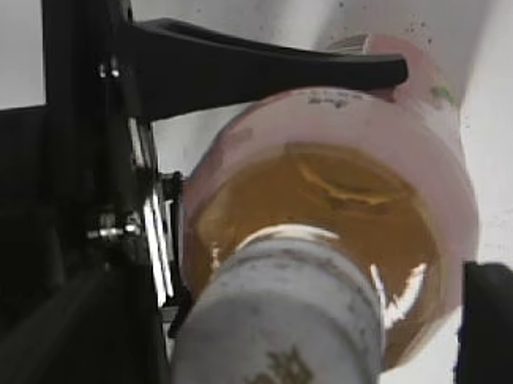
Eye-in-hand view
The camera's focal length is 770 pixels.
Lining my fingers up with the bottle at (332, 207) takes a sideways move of 0.7 centimeters right.
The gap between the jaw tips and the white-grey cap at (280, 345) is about 2.4 centimeters.
